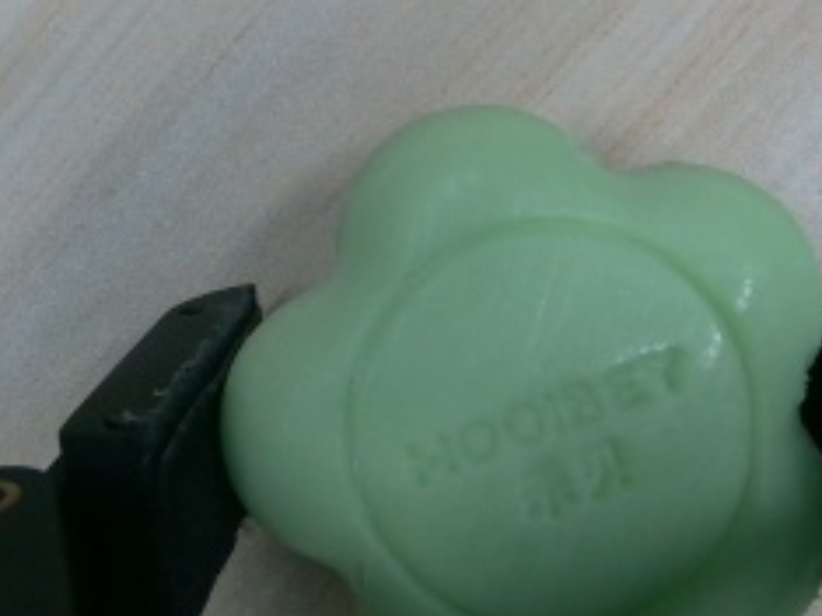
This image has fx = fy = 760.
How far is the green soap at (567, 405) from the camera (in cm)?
7.2
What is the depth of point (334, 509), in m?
0.07
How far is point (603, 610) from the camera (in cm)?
6.7
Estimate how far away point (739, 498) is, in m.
0.07
